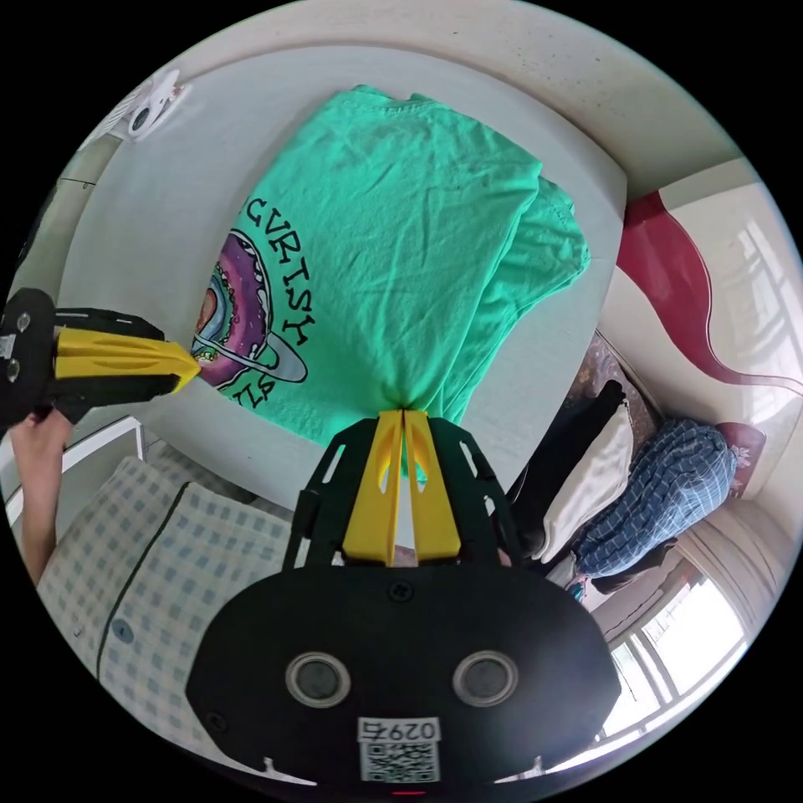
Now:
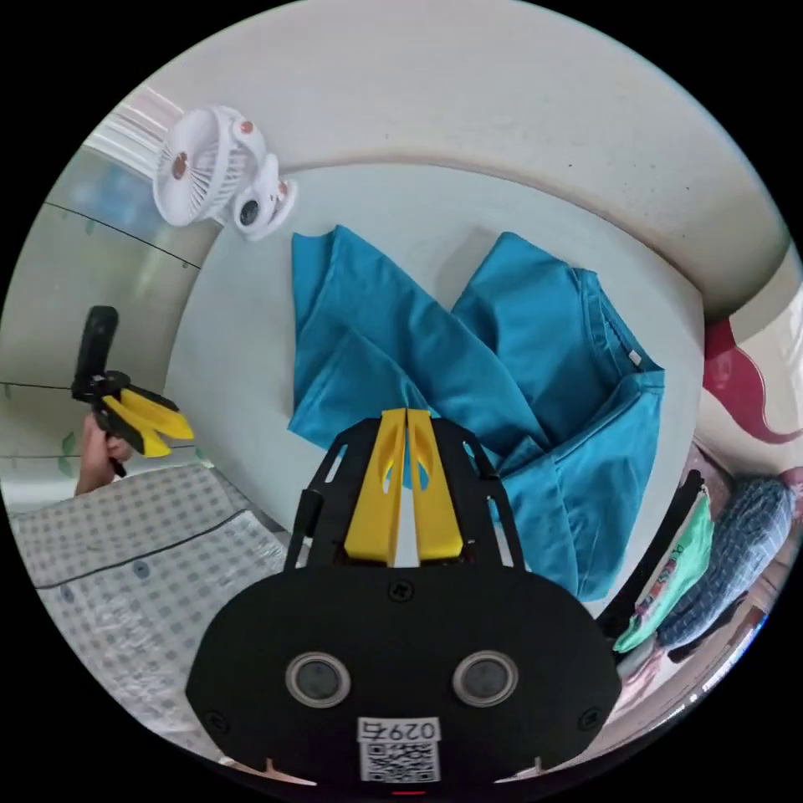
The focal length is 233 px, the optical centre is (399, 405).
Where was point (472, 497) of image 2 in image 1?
on the gripper
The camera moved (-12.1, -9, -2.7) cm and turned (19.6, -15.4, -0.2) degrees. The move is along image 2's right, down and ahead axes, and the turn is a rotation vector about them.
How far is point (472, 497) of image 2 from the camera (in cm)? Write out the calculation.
Same point in image 1: it moves with the camera, so can't triangulate
Depth by eye ≈ 7.2 cm
